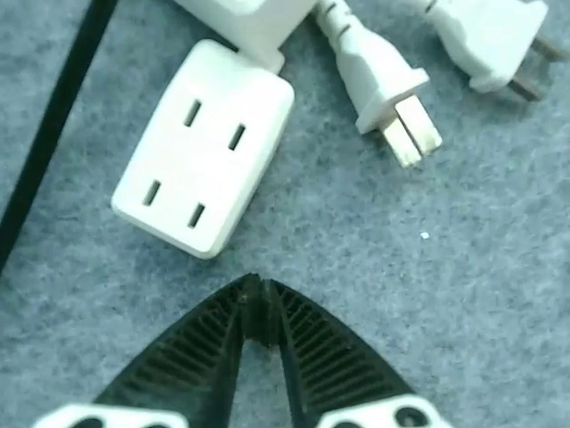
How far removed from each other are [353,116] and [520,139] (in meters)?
0.051

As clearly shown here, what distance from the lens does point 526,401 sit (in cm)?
12.7

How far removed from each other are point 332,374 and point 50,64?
0.114 meters

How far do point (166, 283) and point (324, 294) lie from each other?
0.158 ft

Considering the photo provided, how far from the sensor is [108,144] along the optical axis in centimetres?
11.8

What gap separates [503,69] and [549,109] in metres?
0.024

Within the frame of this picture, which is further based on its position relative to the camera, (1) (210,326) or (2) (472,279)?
(2) (472,279)

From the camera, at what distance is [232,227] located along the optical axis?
10.5cm

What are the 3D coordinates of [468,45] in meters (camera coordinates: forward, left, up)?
(0.111, -0.047, 0.047)

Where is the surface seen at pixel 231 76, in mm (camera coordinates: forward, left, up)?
(101, 16, 35)

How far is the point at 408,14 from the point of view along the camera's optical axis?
0.389 ft

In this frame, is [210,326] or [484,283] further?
[484,283]

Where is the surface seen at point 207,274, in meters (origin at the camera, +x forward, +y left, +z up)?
(0.122, 0.027, -0.018)

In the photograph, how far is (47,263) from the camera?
0.393 ft

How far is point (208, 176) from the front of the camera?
10.1cm

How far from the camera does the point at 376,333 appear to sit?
12.5 centimetres

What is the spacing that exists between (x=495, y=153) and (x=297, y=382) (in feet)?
0.292

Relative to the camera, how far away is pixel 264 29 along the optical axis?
94 mm

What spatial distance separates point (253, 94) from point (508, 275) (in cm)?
9.4

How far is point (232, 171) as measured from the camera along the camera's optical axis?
0.331 ft
